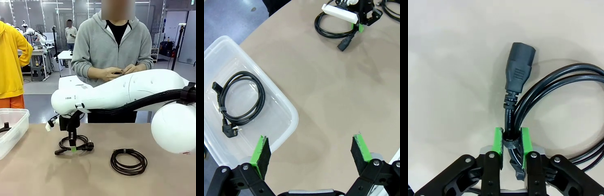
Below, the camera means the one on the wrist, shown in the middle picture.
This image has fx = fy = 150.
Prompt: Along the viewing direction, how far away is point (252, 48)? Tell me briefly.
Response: Close to 18.2 inches.

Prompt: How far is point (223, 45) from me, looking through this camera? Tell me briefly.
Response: About 14.5 inches.

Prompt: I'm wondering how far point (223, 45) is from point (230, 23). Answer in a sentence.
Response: The distance is about 70.3 inches.

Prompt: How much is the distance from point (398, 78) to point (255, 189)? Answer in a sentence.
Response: I'd say 17.8 inches.

